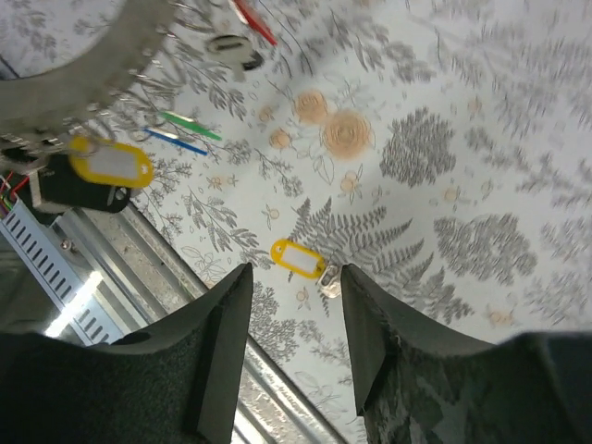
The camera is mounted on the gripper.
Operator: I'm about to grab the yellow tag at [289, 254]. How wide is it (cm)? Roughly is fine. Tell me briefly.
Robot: 2 centimeters, roughly.
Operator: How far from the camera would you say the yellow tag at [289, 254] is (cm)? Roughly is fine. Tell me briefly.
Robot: Approximately 31 centimeters.
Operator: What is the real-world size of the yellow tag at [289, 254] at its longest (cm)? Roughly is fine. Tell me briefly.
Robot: Looks like 5 centimeters.
